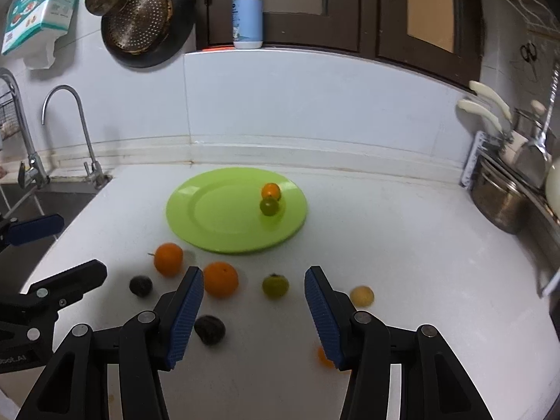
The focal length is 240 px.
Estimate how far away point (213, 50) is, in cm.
38.8
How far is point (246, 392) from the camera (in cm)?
16.5
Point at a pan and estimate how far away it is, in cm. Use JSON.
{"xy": [144, 41], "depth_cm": 33.8}
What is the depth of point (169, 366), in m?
0.060
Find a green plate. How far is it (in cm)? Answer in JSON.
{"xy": [215, 212], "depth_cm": 36.8}
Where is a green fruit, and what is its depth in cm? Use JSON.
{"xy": [275, 285], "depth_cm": 24.0}
